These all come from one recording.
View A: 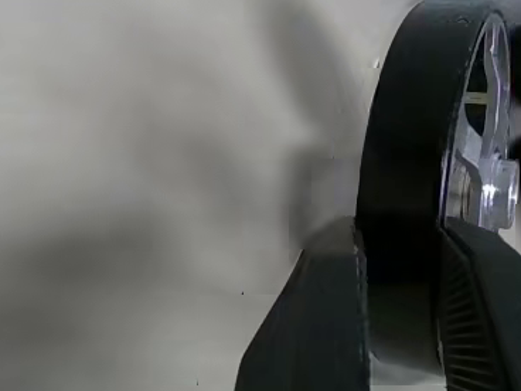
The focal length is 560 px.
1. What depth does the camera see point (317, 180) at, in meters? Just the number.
0.211
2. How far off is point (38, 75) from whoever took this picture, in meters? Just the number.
0.123
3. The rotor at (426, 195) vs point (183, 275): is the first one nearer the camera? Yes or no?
yes
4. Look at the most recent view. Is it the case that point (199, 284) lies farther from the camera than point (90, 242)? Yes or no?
yes
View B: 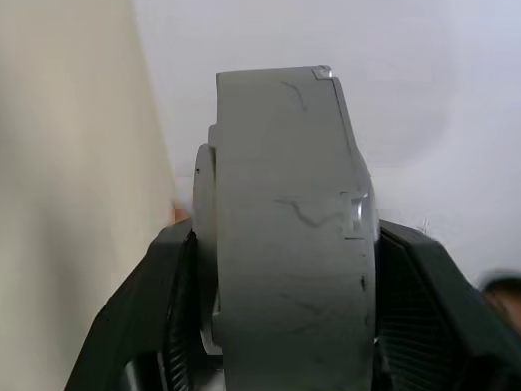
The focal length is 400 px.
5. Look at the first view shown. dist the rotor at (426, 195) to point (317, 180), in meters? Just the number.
0.123
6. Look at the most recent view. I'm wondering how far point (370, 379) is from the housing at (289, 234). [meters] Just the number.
0.034
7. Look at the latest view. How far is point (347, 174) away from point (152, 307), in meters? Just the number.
0.046
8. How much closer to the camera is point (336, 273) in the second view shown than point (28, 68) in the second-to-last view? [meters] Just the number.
0.048
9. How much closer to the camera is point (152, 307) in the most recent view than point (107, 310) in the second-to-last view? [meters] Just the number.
0.050
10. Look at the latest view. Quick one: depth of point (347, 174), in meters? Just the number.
0.082
